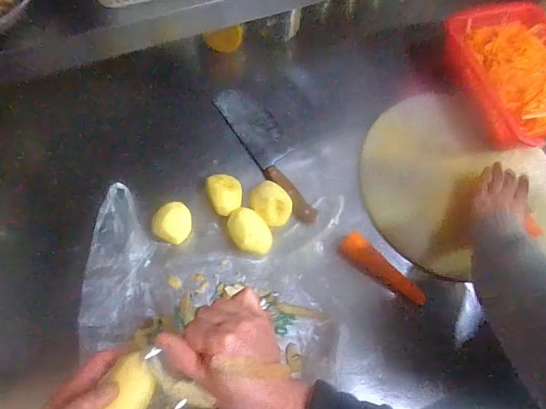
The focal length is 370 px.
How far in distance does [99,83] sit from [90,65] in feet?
0.090

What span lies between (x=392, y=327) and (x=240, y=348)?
1.174 ft

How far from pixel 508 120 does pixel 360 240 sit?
0.313m

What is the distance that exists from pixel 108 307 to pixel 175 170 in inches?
9.75

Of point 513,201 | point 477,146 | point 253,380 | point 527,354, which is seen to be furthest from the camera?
point 477,146

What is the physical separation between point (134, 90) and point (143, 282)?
32.2 cm

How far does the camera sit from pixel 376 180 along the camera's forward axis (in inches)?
26.10

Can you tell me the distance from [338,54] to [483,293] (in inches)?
19.25

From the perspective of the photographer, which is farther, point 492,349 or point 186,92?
point 186,92

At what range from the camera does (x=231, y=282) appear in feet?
1.917

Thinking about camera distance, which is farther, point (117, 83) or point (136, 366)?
point (117, 83)

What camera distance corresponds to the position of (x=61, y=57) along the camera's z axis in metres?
0.553

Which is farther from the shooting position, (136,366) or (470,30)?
(470,30)

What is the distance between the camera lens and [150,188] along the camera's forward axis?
0.631m

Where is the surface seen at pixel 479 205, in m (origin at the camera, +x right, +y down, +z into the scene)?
(0.329, 0.001, 0.592)

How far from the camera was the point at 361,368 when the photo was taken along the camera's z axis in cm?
56.6

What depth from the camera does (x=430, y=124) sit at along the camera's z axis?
0.663m

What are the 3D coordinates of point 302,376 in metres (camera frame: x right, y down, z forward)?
(0.044, 0.254, 0.549)

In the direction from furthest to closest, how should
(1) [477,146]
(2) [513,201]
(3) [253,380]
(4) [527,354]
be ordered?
(1) [477,146], (2) [513,201], (4) [527,354], (3) [253,380]

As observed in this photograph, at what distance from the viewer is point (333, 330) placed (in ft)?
1.813

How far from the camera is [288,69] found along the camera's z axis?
2.382ft

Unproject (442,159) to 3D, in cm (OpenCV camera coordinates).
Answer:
(29.8, -8.0, 65.6)

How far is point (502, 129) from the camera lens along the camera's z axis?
0.621 m
